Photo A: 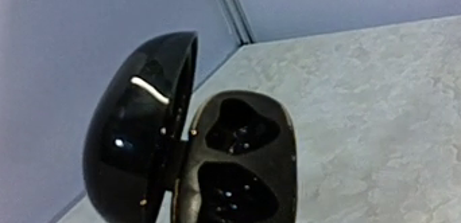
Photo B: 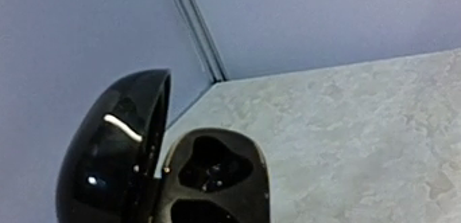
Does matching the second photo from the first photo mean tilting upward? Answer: yes
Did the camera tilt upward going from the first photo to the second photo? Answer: yes
